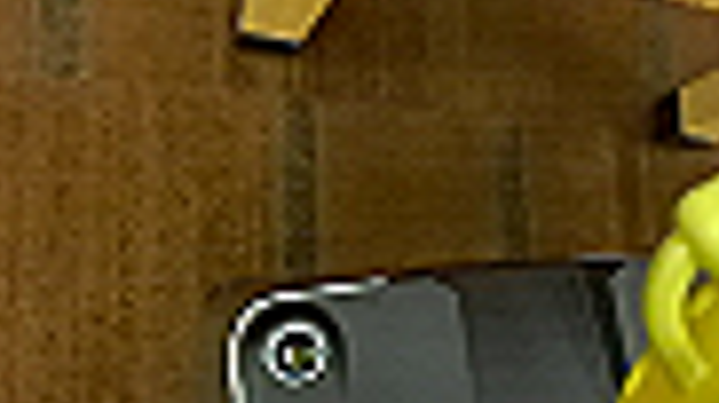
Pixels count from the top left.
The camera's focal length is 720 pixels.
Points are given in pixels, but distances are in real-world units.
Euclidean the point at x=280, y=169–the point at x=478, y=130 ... 30.5 cm.
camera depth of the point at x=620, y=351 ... 76.1 cm.
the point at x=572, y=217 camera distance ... 110.1 cm.
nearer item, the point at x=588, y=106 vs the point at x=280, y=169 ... The point at x=280, y=169.
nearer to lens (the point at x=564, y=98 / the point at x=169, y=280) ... The point at x=169, y=280.
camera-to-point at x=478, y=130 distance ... 107.8 cm.
